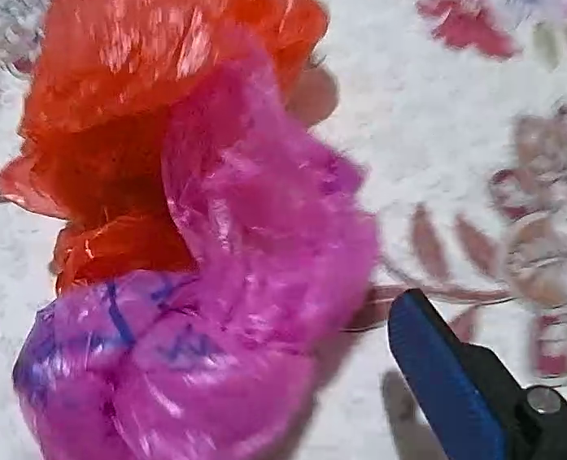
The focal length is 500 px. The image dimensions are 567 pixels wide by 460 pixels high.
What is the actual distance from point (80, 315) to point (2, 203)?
4.03 inches

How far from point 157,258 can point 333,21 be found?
0.175m

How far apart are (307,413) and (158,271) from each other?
0.205 feet

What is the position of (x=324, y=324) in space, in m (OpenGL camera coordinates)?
(0.011, -0.024, -0.128)

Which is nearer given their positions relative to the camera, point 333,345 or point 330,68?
point 333,345

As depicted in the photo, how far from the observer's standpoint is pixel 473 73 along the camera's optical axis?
22.7cm

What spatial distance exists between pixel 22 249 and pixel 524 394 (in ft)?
0.573

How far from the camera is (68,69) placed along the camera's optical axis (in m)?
0.124

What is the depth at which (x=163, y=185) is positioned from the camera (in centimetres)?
13.9

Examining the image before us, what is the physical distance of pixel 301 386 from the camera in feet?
0.404

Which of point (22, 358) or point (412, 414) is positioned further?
point (412, 414)

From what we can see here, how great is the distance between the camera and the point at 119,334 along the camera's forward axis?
0.117m

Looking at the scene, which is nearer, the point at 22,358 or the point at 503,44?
the point at 22,358

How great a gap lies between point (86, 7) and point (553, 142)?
0.198 meters

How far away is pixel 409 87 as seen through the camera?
0.222 m

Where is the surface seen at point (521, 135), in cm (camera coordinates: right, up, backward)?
(10.8, 3.8, -20.5)

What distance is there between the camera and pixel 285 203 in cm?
13.3

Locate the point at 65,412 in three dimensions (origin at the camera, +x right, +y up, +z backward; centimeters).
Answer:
(-5.0, -4.5, -10.6)

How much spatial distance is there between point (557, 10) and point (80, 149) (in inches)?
11.08

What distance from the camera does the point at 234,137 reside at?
0.427 feet

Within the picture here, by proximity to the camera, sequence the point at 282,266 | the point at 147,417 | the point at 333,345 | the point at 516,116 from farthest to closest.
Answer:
the point at 516,116 → the point at 333,345 → the point at 282,266 → the point at 147,417

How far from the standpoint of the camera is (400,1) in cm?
25.9

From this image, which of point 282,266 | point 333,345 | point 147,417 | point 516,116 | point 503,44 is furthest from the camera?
point 503,44
